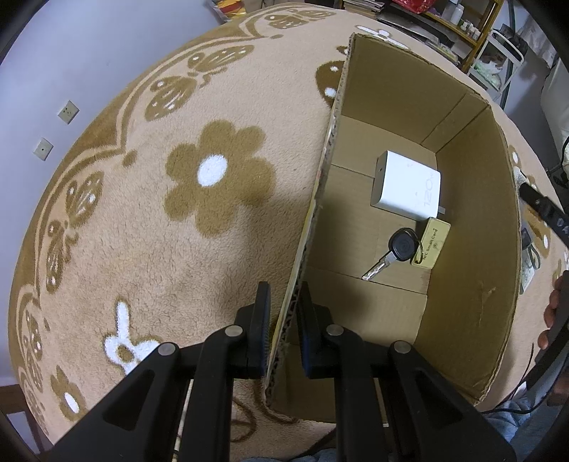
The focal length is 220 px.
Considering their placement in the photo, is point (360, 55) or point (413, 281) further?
point (413, 281)

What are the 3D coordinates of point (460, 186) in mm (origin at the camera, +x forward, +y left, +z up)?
(155, -170, 45)

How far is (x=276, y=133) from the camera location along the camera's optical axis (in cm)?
20.6

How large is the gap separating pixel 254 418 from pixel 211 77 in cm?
40.2

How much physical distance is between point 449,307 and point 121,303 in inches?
12.06

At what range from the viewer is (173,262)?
0.180 metres

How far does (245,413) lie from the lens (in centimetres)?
15.1

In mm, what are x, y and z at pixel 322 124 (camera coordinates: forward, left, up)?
(207, -43, 114)

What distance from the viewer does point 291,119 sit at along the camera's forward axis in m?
0.209

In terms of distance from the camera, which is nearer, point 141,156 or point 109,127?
point 141,156

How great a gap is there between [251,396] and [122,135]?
350 mm

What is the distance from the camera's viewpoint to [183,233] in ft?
0.609

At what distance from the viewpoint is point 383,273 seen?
0.180m

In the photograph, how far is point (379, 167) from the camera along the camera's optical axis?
18.4cm

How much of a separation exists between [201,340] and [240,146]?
0.610ft

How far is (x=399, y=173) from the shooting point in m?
0.166

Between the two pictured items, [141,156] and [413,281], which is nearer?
[413,281]
